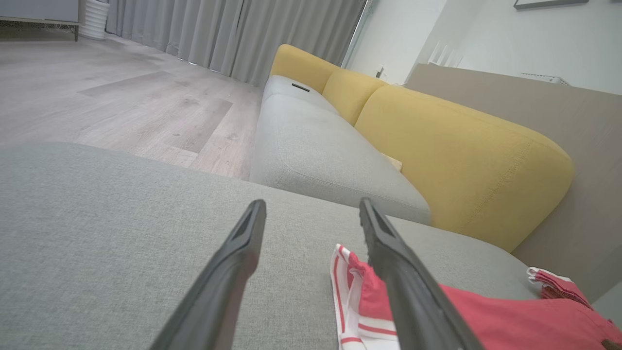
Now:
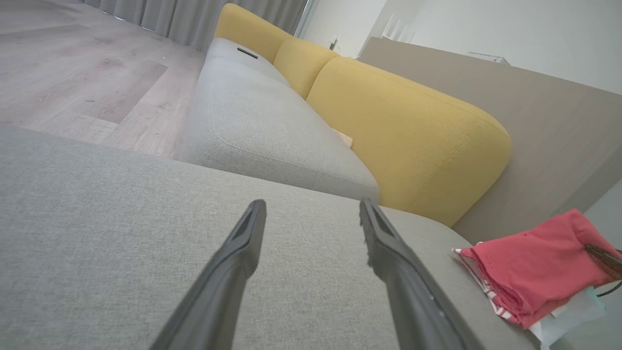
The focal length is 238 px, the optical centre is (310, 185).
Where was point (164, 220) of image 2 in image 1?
[268, 228]
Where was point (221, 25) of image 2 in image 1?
[277, 63]
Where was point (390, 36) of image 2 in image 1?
[437, 61]
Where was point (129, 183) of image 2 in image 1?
[240, 202]
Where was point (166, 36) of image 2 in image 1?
[229, 75]
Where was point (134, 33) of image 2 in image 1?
[205, 75]
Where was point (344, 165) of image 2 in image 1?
[395, 188]
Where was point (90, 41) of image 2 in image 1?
[172, 85]
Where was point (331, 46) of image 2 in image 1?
[377, 75]
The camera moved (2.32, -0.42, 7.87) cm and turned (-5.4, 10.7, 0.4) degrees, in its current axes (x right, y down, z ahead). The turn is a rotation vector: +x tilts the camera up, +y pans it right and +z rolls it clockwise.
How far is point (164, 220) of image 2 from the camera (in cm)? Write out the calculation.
Match in image 1: (268, 228)
Lens distortion: small
Without the rotation = (268, 228) rotated by (5.4, -10.7, -0.4) degrees = (221, 207)
Disparity in x = 221 - 164 = 57 px
Pixels from centre = 221 - 310 = -89 px
Depth = (focal length · move right - pixels from centre · move ahead) / disparity = (238 · 2.32 - (-89) · 7.87) / 57 = (552.16 - (-700.43)) / 57 = 1252.59 / 57 = 22.0 cm
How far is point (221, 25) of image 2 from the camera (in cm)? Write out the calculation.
Match in image 1: (277, 63)
Lens distortion: small
Without the rotation = (277, 63) rotated by (5.4, -10.7, -0.4) degrees = (226, 27)
Disparity in x = 226 - 221 = 5 px, too small to triangulate
Estimated depth ≈ 231.4 cm
